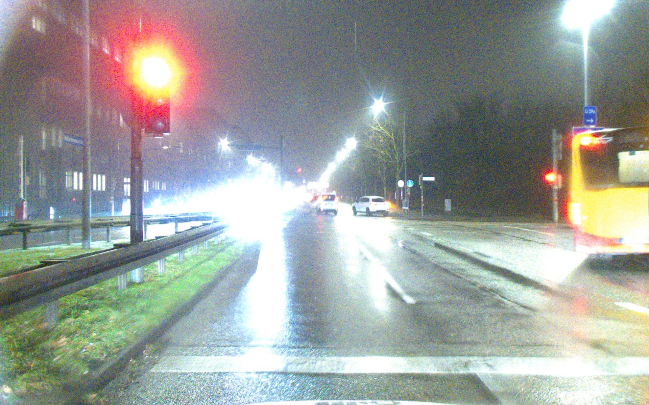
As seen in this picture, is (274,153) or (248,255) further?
(274,153)

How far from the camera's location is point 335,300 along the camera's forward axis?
8346 millimetres

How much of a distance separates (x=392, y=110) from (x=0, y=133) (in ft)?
118

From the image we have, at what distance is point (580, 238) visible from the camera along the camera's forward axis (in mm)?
12336

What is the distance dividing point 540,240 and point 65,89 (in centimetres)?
5282

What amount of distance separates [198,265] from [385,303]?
161 inches

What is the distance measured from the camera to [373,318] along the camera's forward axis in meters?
7.17

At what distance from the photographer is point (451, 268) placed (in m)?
12.2

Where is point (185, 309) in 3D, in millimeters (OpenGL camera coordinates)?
(-1895, -1389, -7162)

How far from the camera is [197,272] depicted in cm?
962

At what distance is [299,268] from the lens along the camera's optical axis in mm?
12417

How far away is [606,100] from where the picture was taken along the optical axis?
25829mm

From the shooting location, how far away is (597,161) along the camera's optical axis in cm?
1216

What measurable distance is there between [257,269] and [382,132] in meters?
47.9

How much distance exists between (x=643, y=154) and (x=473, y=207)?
44448 millimetres

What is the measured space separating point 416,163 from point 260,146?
16.0 meters

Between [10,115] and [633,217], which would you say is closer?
[633,217]

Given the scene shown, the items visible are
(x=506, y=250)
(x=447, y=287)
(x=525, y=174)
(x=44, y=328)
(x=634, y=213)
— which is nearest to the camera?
(x=44, y=328)

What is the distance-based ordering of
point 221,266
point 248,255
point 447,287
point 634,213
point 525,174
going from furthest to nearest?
point 525,174 > point 248,255 > point 634,213 > point 221,266 > point 447,287

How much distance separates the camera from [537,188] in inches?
2051

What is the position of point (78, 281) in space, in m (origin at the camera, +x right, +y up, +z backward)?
(-2.38, -0.75, -5.18)

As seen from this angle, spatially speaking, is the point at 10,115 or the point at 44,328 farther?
the point at 10,115

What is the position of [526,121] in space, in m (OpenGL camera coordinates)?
(19.07, 7.21, -52.92)
